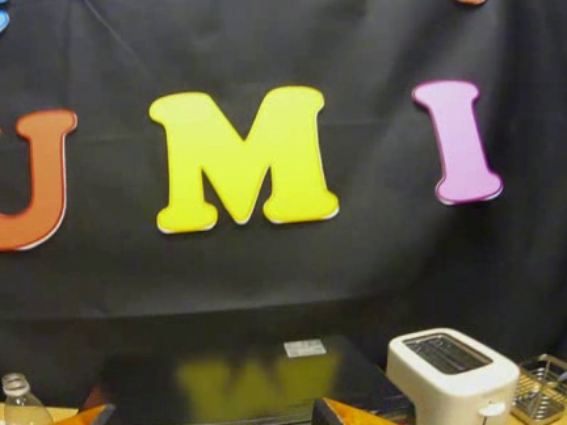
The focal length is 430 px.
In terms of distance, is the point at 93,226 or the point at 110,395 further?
the point at 93,226

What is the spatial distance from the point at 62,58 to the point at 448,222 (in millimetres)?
838

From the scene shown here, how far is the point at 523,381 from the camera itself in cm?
53.2

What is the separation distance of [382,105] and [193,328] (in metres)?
0.614

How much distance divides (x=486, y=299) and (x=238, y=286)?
1.711ft

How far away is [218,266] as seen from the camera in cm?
74.2

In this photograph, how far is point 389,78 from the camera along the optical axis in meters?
0.817

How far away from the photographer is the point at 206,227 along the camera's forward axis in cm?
74.2

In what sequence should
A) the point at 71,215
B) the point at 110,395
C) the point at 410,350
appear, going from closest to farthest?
the point at 110,395
the point at 410,350
the point at 71,215

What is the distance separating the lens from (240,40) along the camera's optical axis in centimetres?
77.1

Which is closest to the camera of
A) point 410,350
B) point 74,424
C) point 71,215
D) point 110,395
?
point 74,424

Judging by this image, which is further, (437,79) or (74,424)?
(437,79)

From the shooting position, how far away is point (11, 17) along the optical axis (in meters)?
0.644

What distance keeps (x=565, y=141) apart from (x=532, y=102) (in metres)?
0.126

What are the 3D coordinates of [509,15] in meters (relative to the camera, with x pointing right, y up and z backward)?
(0.594, 0.561, -0.836)

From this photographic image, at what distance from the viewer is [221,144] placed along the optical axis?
748mm

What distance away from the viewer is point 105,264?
2.295 feet

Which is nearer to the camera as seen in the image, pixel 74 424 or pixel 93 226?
pixel 74 424

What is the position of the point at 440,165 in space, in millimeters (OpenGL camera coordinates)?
(317, 106, -797)

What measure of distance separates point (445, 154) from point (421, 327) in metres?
0.394

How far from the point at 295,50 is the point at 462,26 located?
1.398 ft

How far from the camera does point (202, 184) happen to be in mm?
741

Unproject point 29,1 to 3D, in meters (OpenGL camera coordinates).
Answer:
(-0.508, 0.517, -0.655)
